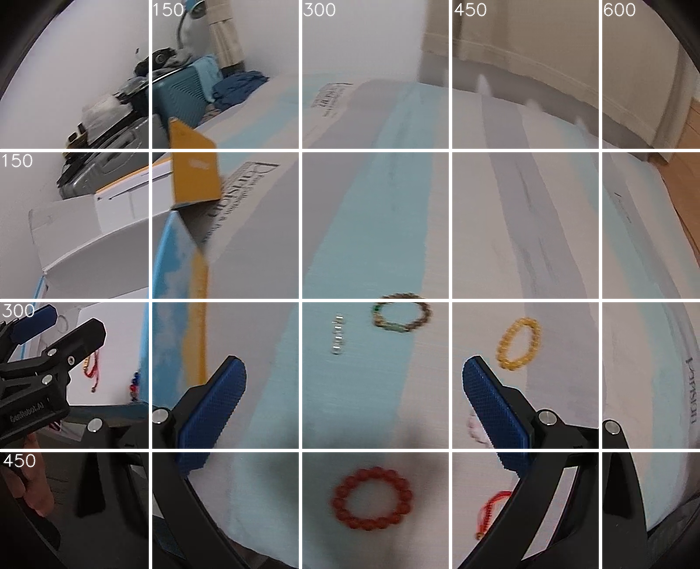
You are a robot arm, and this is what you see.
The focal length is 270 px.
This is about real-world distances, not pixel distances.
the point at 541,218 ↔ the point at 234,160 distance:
27.7 inches
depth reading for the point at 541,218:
16.8 inches
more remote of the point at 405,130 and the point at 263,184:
the point at 405,130
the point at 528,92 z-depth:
28.6 inches
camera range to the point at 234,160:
22.4 inches
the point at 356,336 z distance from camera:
11.8 inches
